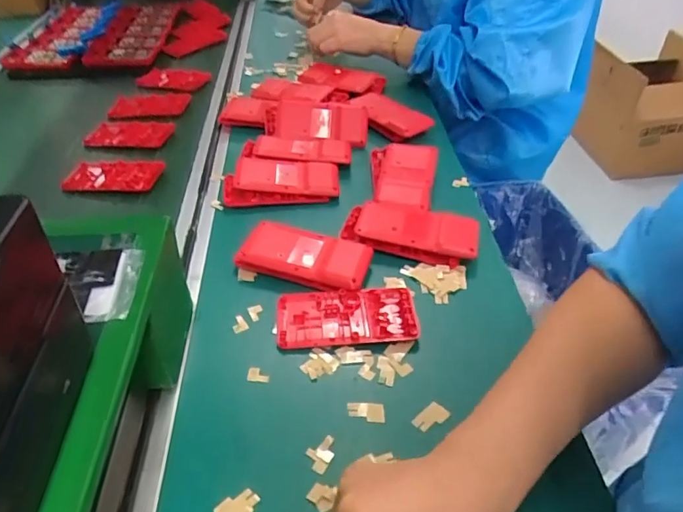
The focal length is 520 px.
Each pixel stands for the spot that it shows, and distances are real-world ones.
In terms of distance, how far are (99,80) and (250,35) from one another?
33.4 centimetres

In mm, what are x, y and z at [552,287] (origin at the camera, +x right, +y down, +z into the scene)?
(332, 49, 852)

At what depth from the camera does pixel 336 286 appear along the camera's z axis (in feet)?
1.586

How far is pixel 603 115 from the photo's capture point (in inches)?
67.18

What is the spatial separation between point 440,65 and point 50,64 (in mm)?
667

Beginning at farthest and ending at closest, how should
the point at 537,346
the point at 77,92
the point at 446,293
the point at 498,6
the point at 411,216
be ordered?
the point at 77,92, the point at 498,6, the point at 411,216, the point at 446,293, the point at 537,346

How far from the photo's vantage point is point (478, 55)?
0.739 meters

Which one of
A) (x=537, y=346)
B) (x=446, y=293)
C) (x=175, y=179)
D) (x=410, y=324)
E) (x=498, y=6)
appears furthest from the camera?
(x=498, y=6)

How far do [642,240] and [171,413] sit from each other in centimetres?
34.9

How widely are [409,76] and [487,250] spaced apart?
40.8 cm

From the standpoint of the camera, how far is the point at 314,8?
0.963 m

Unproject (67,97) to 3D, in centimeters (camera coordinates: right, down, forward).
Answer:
(-47.1, -27.3, 86.6)

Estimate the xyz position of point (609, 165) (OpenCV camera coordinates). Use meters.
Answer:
(0.864, -0.290, 1.753)

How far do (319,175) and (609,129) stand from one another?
1430mm

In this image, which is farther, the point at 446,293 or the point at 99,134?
the point at 99,134

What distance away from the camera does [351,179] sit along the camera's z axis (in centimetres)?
65.6

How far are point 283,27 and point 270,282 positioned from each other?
72.7 cm

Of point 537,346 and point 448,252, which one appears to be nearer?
point 537,346

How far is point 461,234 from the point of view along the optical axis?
1.735 ft

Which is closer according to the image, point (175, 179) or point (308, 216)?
point (308, 216)

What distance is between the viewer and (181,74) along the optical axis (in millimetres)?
862

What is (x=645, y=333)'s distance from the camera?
0.341 m

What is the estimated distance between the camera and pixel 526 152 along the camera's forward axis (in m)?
0.912
